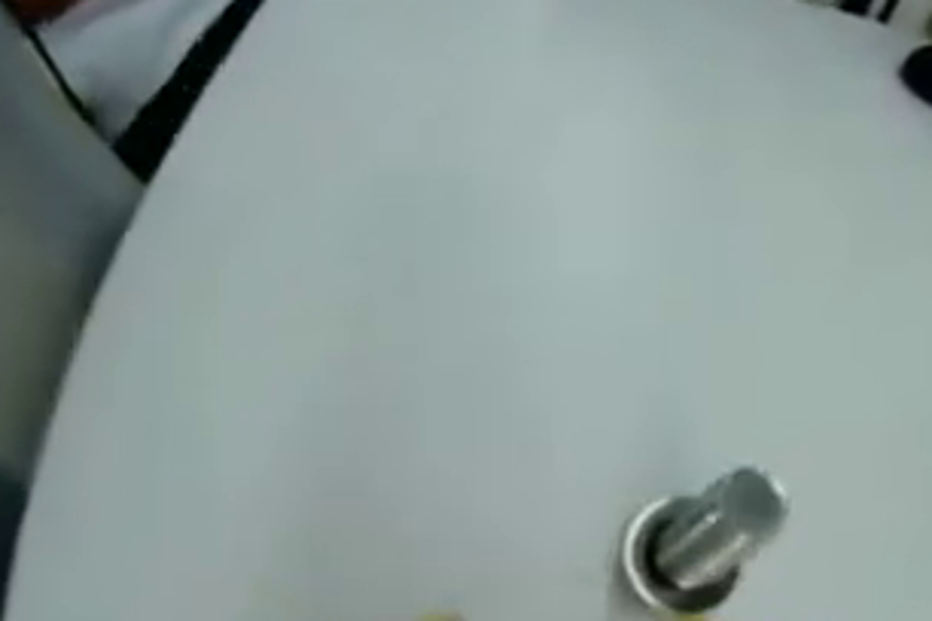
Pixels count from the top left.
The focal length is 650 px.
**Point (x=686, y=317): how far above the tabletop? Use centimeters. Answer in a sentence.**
Measured up from the tabletop, point (x=686, y=317) is at 0.0 centimeters.

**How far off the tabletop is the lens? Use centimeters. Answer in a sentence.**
The camera is 19.3 centimeters above the tabletop.

